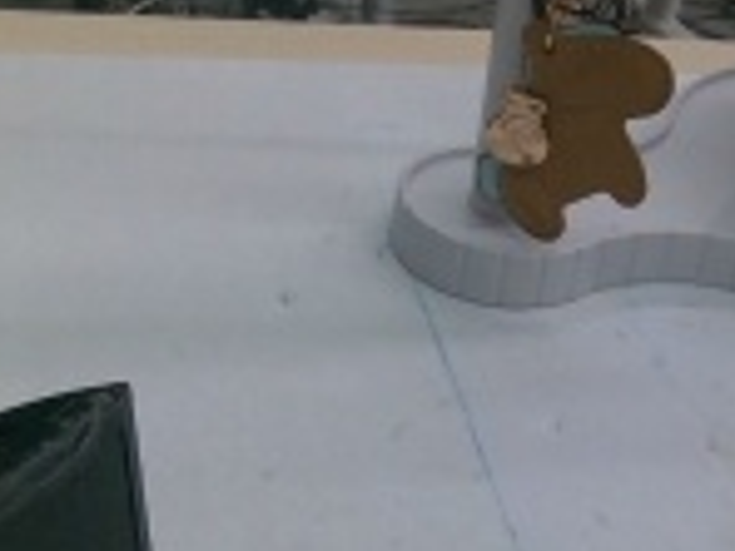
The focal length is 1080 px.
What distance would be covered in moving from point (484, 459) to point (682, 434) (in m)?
0.048

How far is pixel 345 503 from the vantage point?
218 mm

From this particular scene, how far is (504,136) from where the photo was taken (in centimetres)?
25.4

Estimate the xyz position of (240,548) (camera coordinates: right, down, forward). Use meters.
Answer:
(-0.023, 0.052, 0.207)

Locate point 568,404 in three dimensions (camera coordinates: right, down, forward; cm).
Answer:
(4.7, 3.0, 24.6)

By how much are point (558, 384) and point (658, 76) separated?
7.4 cm

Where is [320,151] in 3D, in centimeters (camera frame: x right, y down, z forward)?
(-1.2, -3.6, 33.4)

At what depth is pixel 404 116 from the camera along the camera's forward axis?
35.7 cm

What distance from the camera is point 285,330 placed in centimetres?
26.3

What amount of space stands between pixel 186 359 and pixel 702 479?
11.9 centimetres

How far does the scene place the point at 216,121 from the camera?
0.344 metres

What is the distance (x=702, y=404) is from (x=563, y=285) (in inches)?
1.94

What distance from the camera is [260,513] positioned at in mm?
215

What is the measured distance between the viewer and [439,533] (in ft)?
0.696

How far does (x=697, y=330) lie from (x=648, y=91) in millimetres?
69

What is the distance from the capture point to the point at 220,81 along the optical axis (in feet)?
1.203

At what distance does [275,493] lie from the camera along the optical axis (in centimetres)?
21.9
